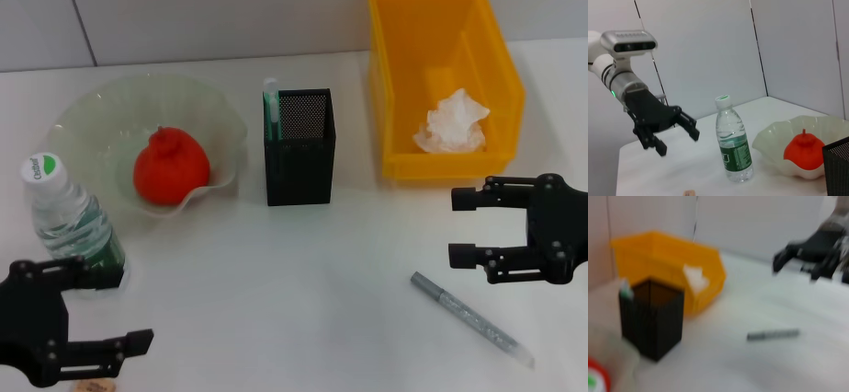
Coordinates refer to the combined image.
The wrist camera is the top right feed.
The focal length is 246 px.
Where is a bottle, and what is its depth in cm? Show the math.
Position in the image: (732, 143)
Endpoints: (721, 96), (743, 181)
Apparent size = √((743 − 721)² + (181 − 96)²) = 88 px
Physical size ≈ 18.1 cm
Depth = focal length × physical size ÷ apparent size = 246 × 18.1 ÷ 88 = 50.6 cm
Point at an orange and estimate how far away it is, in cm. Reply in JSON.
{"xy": [802, 151], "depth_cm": 46.9}
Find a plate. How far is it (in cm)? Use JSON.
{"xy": [771, 138], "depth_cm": 58.9}
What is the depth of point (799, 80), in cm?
78.8
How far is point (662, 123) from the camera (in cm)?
42.0
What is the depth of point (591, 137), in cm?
84.1
